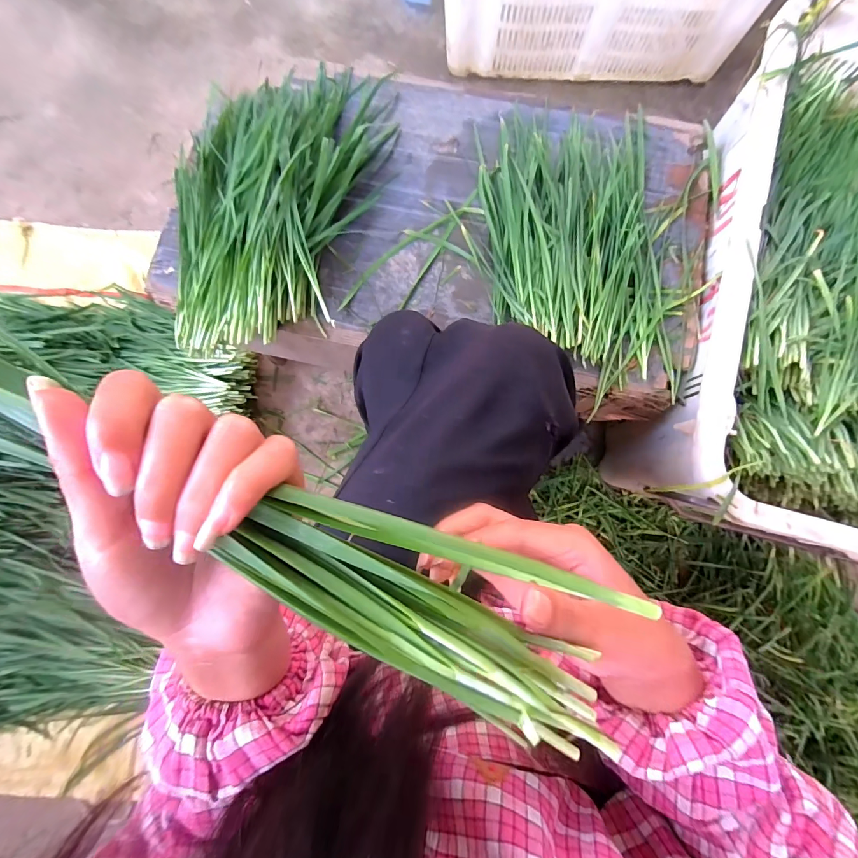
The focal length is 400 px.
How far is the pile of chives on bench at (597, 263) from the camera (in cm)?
51.4
